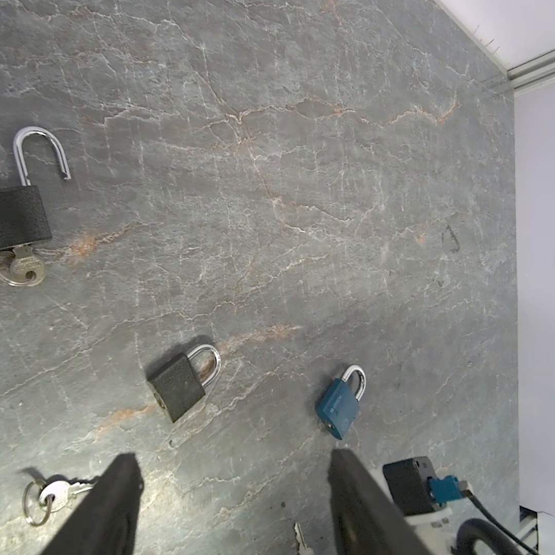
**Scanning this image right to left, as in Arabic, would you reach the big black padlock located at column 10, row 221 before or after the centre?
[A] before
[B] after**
[B]

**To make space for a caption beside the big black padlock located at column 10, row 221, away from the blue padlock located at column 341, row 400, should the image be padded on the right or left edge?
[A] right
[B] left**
[B]

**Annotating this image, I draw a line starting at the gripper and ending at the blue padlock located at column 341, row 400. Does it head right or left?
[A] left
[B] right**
[B]

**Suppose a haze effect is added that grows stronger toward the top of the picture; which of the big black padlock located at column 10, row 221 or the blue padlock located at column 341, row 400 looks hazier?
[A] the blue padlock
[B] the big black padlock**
[B]

